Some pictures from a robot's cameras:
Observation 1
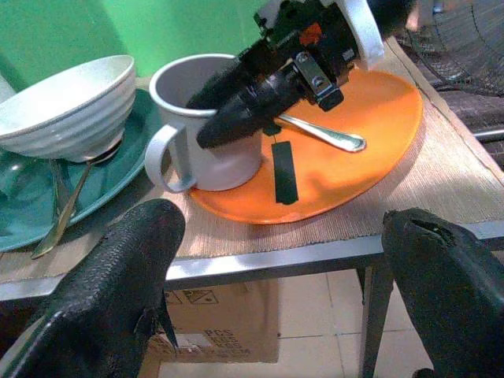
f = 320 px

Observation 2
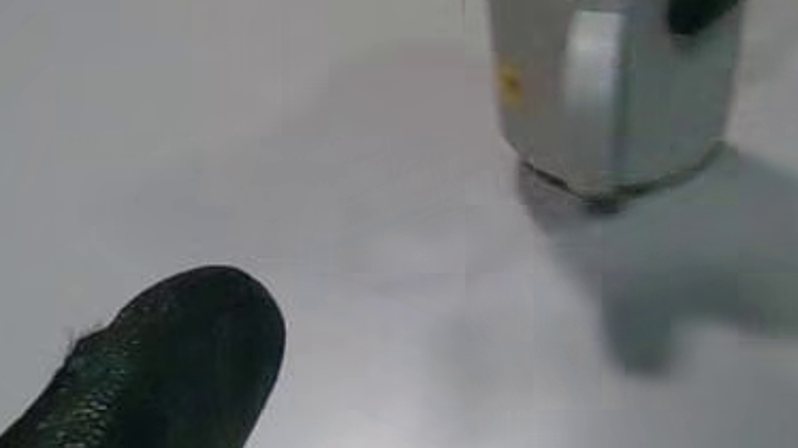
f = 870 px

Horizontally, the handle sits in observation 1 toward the left.
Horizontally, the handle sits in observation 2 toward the right.
